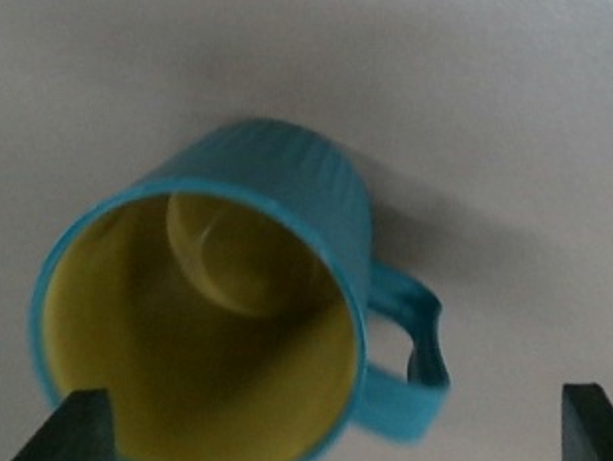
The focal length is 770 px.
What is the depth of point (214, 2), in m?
0.27
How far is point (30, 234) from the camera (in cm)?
28.3
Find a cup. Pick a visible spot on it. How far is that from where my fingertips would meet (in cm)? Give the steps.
Where the fingertips would meet: at (338, 400), depth ≈ 16.4 cm
Cup: at (210, 295), depth ≈ 27.9 cm
Ahead = object depth − fingertip depth = 27.9 − 16.4 = 11.5 cm
Right of the fingertips ≈ -5.4 cm
Down from the fingertips ≈ 0.4 cm
Total distance = √(ahead² + right² + down²) = √(11.5² + (-5.4)² + 0.4²) = 12.7 cm
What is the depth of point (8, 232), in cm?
28.4
